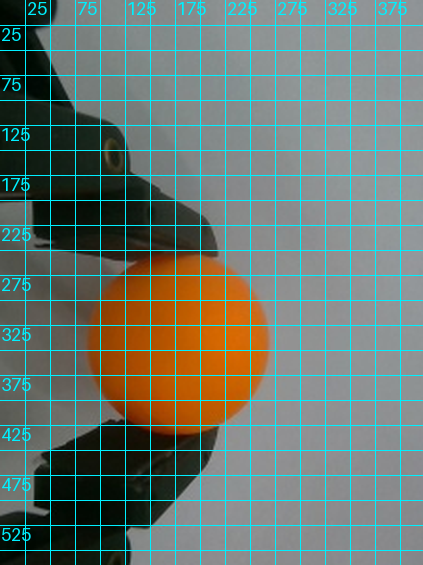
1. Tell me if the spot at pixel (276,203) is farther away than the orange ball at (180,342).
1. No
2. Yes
2
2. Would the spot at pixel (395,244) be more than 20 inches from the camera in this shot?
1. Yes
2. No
2
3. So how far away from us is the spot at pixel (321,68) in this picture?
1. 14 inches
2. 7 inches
2
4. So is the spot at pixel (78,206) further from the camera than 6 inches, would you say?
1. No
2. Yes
1
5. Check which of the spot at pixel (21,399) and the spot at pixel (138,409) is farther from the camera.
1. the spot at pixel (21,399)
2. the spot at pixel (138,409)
1
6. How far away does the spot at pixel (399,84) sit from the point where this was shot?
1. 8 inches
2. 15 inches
1
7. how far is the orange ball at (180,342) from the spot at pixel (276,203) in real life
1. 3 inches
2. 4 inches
2
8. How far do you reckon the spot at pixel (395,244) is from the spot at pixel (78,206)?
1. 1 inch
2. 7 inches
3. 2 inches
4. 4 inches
2
